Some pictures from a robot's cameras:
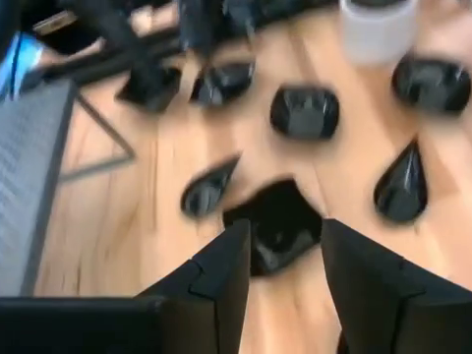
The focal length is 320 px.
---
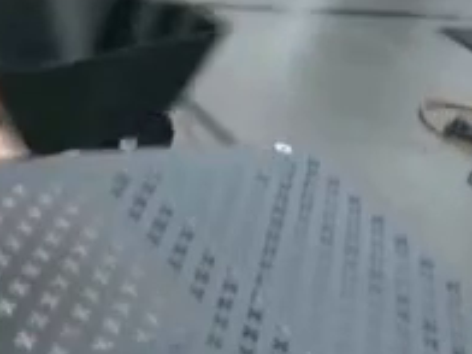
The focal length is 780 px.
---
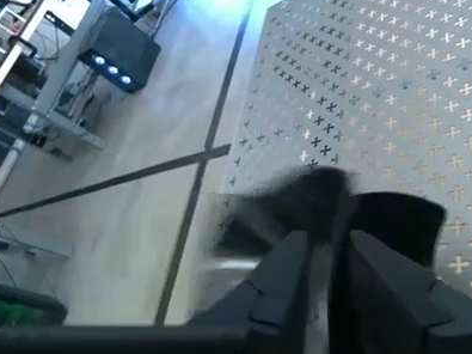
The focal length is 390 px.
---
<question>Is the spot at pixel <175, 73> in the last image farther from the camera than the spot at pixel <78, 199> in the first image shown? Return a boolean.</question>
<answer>True</answer>
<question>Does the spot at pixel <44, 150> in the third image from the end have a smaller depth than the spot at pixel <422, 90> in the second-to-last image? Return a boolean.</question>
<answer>True</answer>
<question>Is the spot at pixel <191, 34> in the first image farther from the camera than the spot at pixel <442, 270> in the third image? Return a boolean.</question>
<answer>True</answer>
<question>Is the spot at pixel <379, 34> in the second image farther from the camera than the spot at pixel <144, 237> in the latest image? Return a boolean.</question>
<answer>True</answer>
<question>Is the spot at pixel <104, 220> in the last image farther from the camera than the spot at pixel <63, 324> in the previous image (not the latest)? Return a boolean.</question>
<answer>True</answer>
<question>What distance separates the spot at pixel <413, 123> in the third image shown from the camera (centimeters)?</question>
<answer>18.5 centimeters</answer>
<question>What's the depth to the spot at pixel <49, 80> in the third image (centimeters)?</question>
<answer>315.7 centimeters</answer>
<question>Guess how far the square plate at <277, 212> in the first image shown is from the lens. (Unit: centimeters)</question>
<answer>31.9 centimeters</answer>
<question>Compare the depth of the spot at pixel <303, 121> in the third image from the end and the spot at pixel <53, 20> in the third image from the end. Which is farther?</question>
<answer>The spot at pixel <303, 121> in the third image from the end</answer>
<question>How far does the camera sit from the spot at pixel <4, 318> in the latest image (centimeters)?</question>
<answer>233.2 centimeters</answer>
